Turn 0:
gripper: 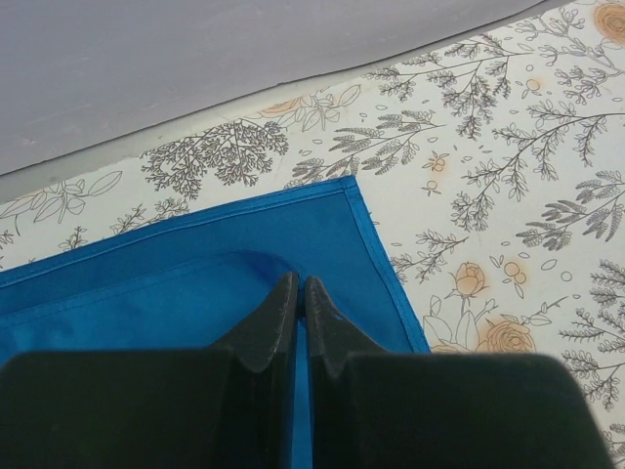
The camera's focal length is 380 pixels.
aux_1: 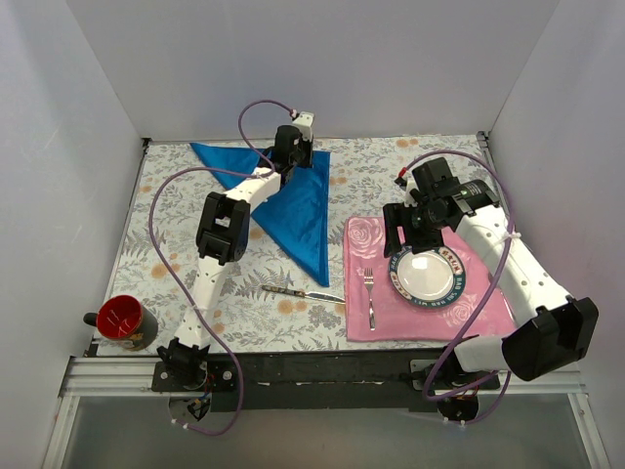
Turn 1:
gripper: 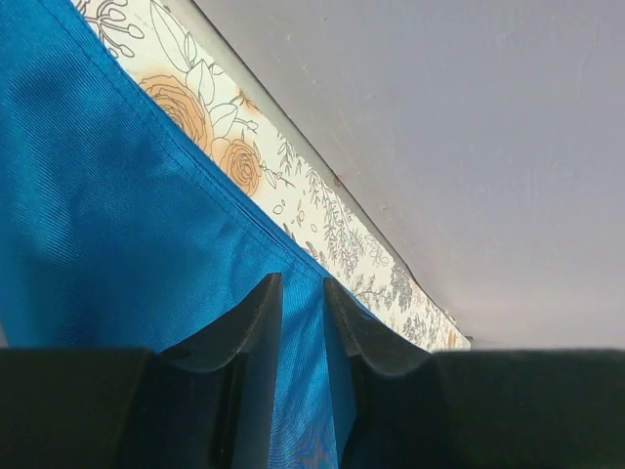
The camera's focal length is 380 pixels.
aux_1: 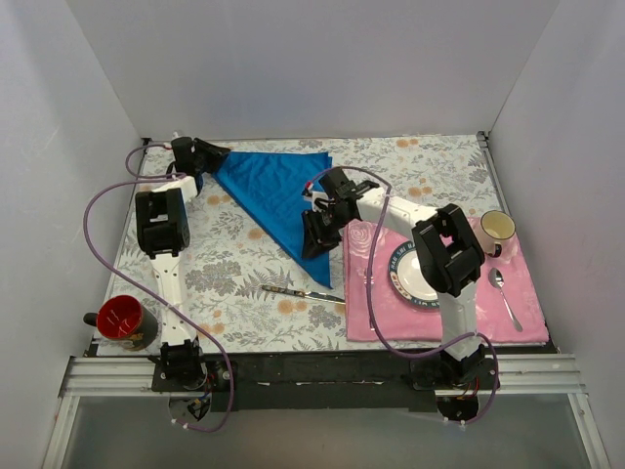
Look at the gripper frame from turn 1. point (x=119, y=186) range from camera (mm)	118
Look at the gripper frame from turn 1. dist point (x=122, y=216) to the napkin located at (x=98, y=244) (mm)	13
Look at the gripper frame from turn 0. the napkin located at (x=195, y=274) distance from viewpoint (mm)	196
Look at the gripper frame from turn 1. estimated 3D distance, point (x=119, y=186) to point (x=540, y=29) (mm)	173
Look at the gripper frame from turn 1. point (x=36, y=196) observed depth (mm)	95
